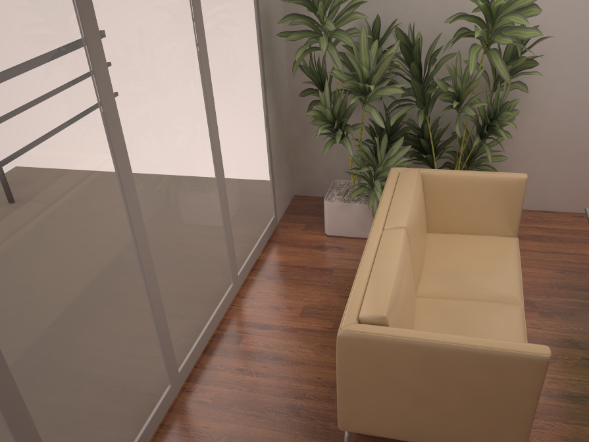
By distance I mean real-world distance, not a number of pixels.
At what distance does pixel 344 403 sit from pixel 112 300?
3.84 feet

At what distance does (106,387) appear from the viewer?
8.36 feet

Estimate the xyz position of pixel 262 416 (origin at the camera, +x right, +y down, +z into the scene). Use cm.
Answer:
(-18, 107, 309)

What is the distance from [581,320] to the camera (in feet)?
12.0

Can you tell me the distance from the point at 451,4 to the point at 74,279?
135 inches

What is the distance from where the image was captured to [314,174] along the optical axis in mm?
5356

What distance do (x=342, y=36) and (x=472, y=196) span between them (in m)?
1.35

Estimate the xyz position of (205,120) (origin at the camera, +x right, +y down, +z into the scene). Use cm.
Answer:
(-51, -58, 344)

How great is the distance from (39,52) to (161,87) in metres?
0.88

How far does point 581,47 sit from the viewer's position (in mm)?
4340

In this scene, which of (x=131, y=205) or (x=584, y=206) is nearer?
(x=131, y=205)

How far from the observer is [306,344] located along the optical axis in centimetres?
360

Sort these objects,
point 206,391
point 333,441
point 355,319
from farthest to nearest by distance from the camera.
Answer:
point 206,391 > point 333,441 > point 355,319

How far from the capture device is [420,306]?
324 cm

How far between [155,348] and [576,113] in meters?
3.57

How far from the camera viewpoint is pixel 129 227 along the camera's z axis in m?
2.68

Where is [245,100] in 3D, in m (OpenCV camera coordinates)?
(-0.34, -0.81, 4.05)

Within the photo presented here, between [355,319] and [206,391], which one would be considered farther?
[206,391]

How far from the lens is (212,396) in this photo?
3246 mm

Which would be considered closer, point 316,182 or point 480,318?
point 480,318

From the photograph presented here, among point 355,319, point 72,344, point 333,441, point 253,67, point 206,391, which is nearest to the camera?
point 72,344

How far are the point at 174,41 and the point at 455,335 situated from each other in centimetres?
197

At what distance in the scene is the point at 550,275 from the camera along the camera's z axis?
412cm
